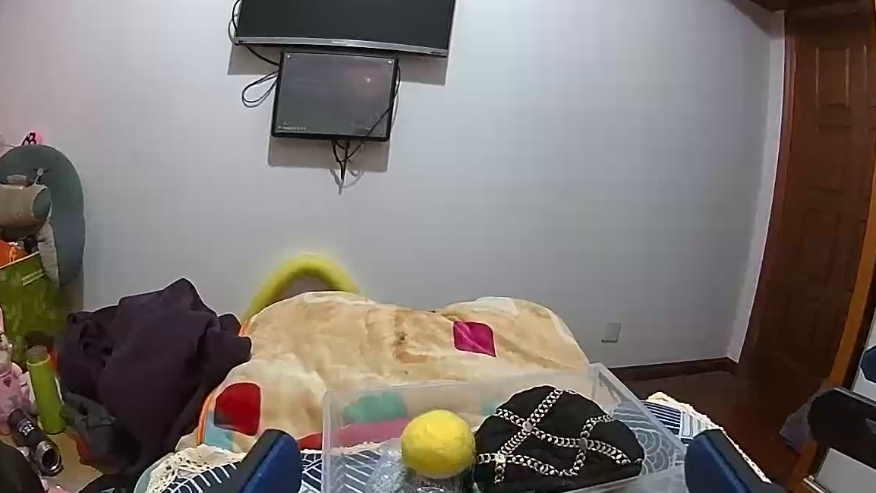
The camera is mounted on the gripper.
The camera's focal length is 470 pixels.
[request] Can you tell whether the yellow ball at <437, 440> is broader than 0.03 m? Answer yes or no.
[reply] yes
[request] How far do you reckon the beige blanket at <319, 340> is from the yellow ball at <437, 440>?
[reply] They're about 0.596 m apart.
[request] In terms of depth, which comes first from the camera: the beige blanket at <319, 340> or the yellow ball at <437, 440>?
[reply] The yellow ball, by the look of it.
